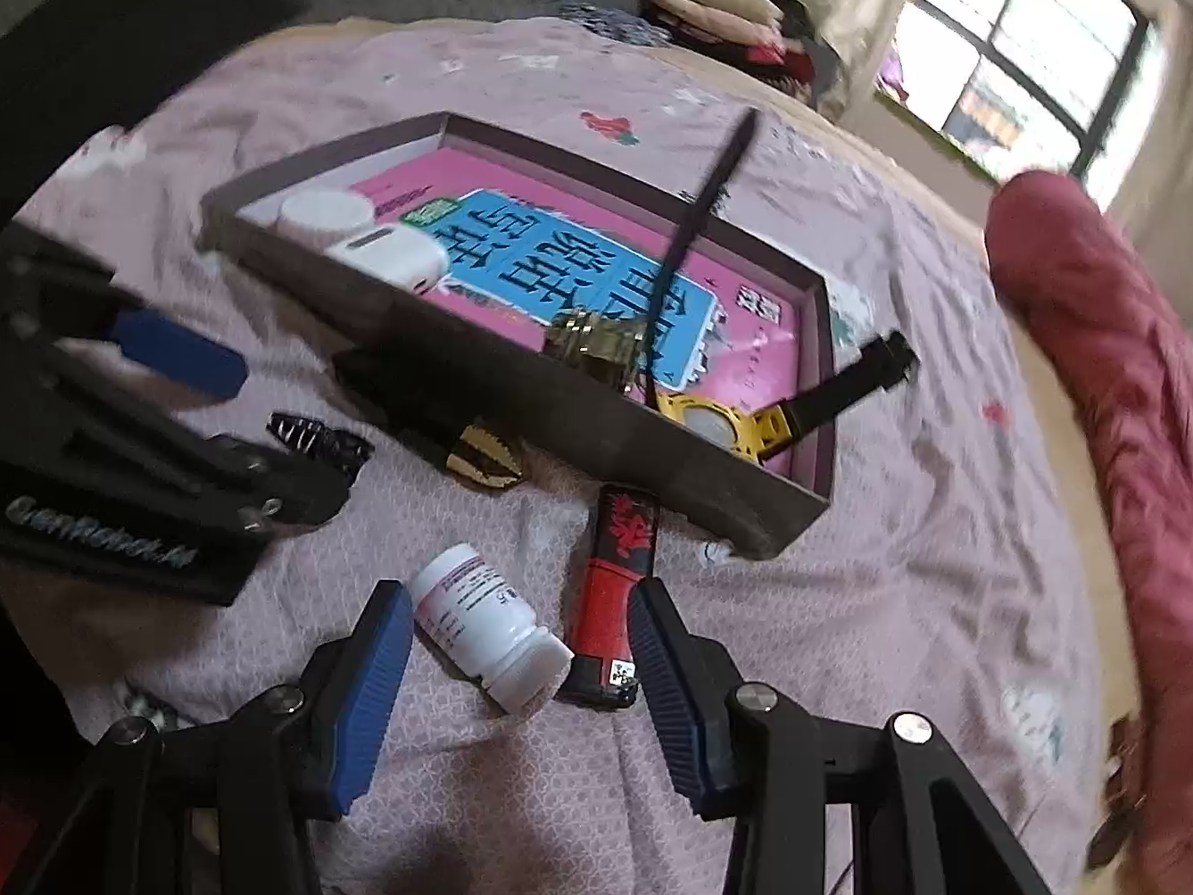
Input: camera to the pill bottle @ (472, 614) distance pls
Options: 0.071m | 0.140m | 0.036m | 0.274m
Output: 0.140m
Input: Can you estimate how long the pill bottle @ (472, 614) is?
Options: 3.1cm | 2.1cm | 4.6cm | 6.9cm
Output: 4.6cm
